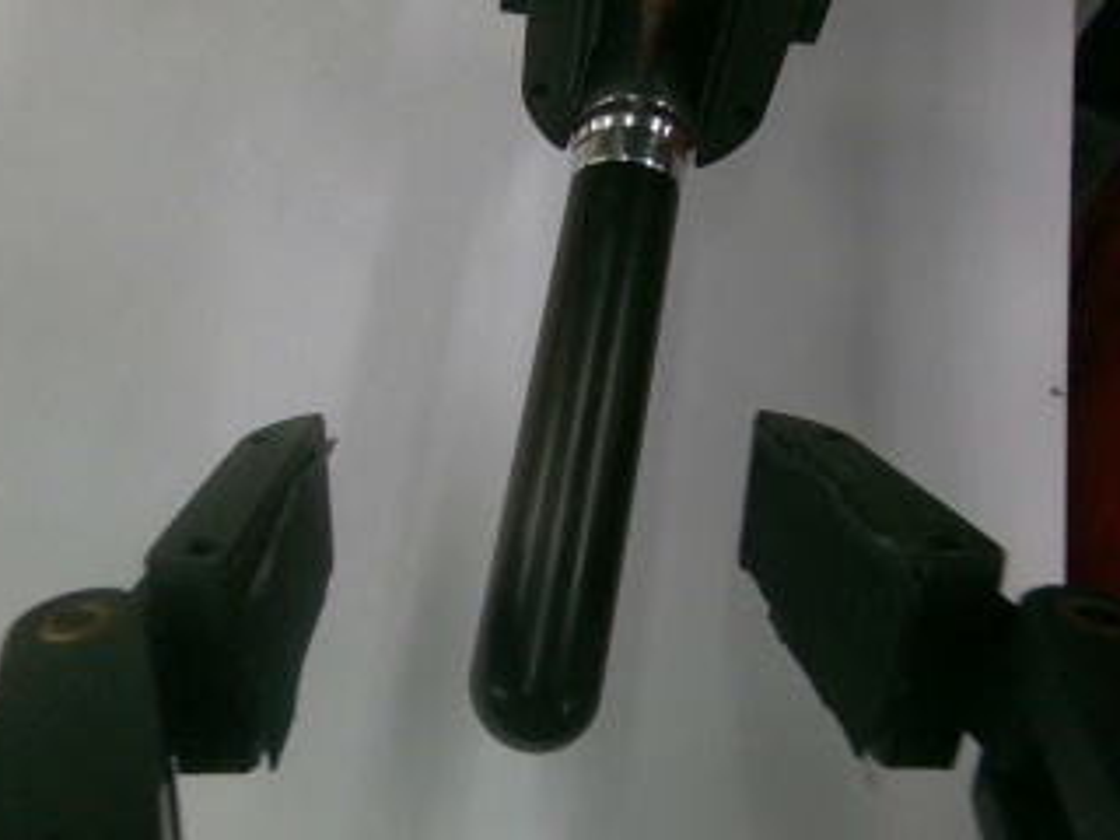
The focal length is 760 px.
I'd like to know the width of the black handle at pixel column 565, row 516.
About 0.015 m across.

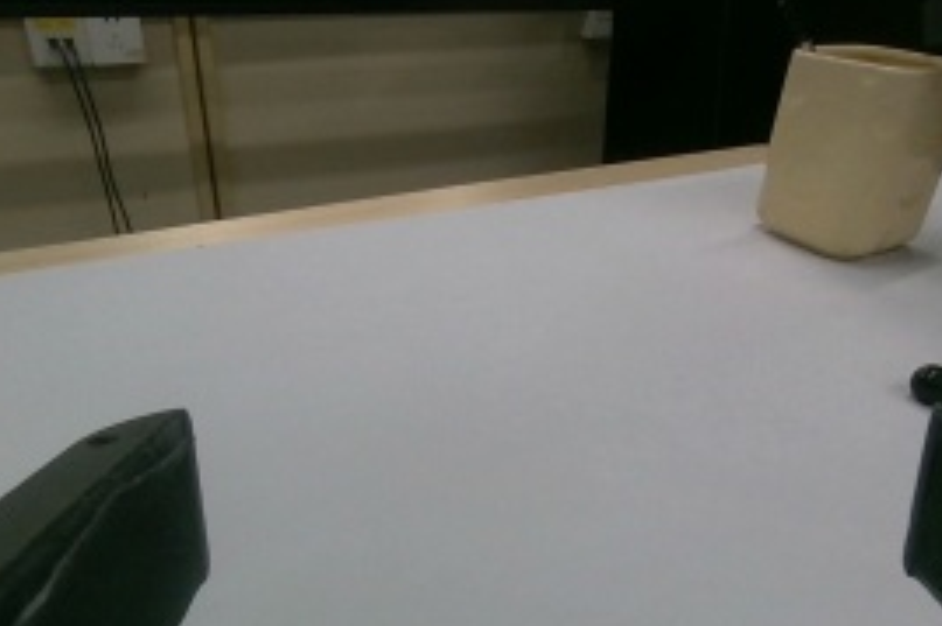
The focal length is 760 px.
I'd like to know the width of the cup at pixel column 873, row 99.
About 0.096 m across.

